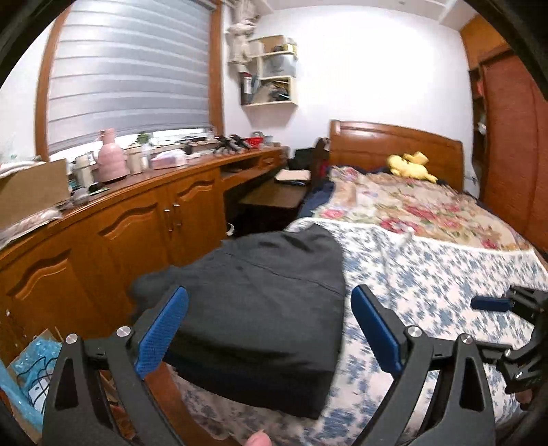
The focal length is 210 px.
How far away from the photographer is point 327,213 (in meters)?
0.901

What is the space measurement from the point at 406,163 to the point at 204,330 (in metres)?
1.823

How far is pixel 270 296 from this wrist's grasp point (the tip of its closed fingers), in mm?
127

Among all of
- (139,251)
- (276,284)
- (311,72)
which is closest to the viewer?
(276,284)

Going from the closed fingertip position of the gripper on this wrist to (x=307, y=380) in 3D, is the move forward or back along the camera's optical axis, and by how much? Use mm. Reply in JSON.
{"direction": "forward", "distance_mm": 29}

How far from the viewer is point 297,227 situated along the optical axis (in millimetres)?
760

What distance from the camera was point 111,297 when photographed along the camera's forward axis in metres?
0.528

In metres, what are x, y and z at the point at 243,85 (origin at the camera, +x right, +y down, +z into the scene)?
(-0.237, -1.373, 1.655)

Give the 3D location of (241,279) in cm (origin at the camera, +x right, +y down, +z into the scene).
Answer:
(-3.7, 6.4, 28.1)

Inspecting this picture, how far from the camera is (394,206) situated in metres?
0.990

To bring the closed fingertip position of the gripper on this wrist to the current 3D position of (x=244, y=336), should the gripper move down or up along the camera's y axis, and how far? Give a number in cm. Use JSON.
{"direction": "down", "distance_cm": 6.5}

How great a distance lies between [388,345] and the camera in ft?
0.226

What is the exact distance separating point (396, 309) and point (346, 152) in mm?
1654

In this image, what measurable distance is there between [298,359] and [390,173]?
172.1cm

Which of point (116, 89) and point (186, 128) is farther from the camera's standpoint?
point (186, 128)

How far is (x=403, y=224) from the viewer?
77.1 centimetres

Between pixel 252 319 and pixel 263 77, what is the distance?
2.054m

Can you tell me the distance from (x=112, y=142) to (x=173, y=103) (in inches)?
26.67

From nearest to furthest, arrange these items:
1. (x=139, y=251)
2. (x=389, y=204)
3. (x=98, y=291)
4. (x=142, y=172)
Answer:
1. (x=98, y=291)
2. (x=139, y=251)
3. (x=142, y=172)
4. (x=389, y=204)

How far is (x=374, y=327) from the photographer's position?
0.084m

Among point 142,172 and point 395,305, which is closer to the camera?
point 395,305

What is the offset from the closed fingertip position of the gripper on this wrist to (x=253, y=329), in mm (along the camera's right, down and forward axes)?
(-15, 62, 64)

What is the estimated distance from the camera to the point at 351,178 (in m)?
1.439

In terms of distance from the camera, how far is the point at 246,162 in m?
1.359

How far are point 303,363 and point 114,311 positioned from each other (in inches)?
26.98

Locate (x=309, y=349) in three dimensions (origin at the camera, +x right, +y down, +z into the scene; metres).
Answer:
(0.038, 0.108, 0.172)

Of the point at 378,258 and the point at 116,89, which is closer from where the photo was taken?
the point at 378,258
